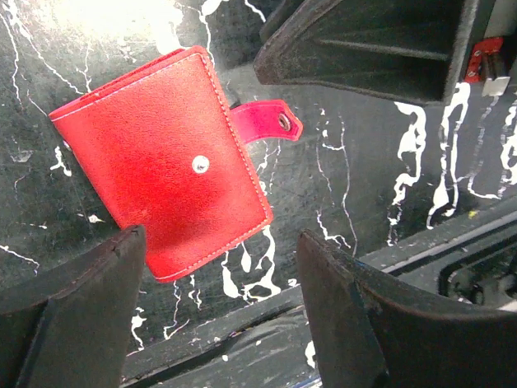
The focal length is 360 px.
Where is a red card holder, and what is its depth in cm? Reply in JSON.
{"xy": [147, 130], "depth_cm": 16.6}
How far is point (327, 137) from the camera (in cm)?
22.5
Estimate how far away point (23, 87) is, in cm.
16.3
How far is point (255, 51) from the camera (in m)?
0.193
